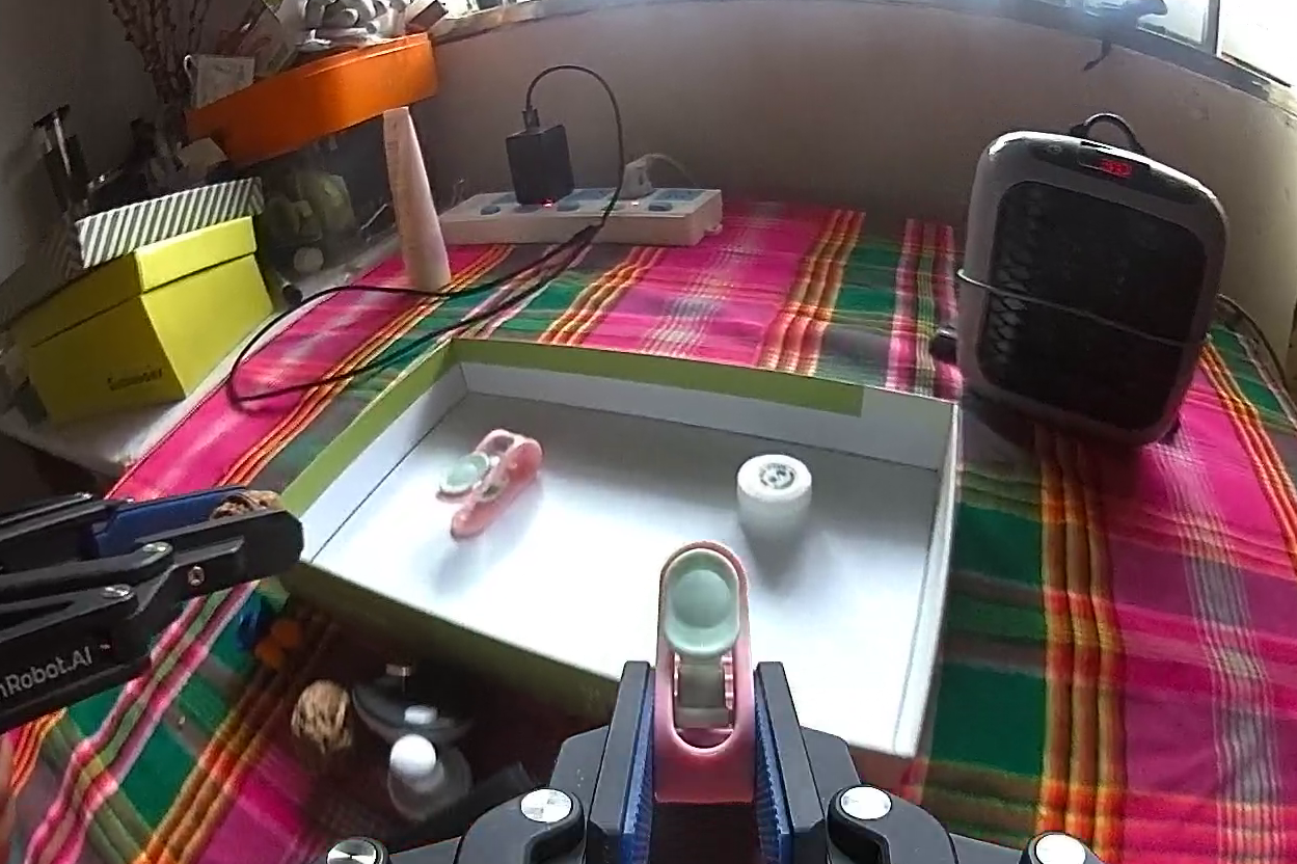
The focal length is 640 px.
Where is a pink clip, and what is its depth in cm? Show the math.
Position in the image: (702, 675)
Edge pixels: (655, 672), (751, 672)
Span in the image = 751 - 655 = 96 px
Actual span ~ 1.7 cm
Depth = focal length * actual span / span in the image = 640 * 1.7 / 96 = 11.3 cm
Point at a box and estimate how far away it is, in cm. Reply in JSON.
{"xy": [546, 600], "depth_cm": 22.0}
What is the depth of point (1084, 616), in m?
0.196
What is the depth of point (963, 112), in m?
0.442
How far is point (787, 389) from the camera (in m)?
0.252
